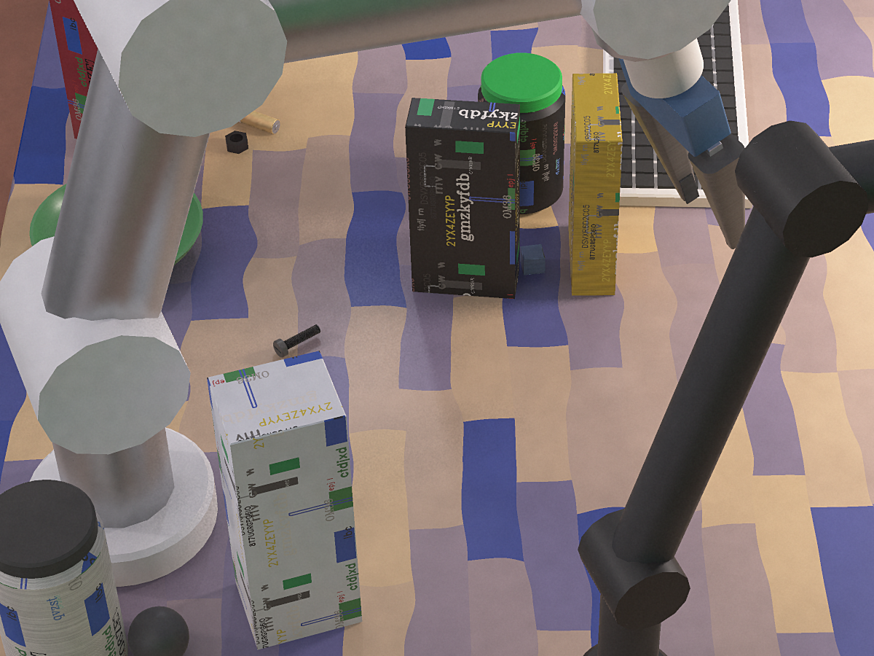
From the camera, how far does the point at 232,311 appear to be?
172.7 centimetres

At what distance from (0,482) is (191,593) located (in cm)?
19.3

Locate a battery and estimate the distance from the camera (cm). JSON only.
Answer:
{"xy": [261, 122], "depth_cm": 189.3}

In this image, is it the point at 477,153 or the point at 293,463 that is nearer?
the point at 293,463

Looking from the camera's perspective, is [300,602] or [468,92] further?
[468,92]

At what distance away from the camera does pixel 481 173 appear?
1.640 meters

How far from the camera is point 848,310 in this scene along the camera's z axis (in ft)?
5.610

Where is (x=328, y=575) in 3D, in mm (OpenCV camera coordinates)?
(-75, 172, 1440)

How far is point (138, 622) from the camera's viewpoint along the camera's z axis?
4.728 ft

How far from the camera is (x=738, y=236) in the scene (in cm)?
157.2

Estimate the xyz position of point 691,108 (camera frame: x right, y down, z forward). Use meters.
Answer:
(0.179, -0.154, 1.455)

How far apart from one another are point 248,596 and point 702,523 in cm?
34.8

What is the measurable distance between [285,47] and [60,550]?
14.13 inches

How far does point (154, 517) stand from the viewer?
1.517 meters

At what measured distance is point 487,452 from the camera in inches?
63.15

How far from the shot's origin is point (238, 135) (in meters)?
1.885

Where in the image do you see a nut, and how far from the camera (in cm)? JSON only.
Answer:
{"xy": [237, 142], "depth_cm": 187.5}

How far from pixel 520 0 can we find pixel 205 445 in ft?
1.564

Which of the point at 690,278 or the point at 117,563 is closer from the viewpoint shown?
the point at 117,563
